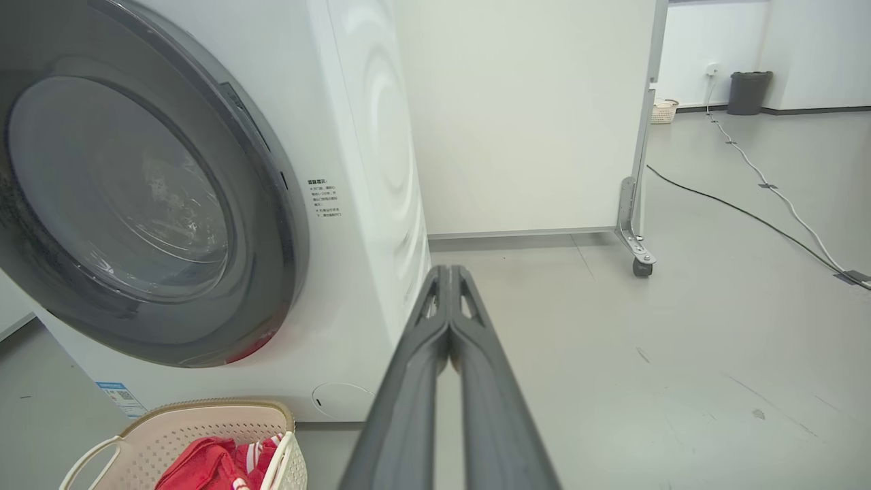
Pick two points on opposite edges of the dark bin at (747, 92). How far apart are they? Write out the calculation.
True span ≈ 20.8 cm
Edges: (730, 90), (765, 95)
Apparent span = √((765 - 730)² + (95 - 90)²) = 35 px
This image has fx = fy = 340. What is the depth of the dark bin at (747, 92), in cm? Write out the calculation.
Distance = focal length · true span / apparent span = 340 · 20.8 / 35 = 202.1 cm
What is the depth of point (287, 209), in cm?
31.4
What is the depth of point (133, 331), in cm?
42.3
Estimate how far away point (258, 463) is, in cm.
44.2
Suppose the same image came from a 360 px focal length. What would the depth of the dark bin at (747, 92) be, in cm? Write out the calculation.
Distance = focal length · true span / apparent span = 360 · 20.8 / 35 = 213.9 cm
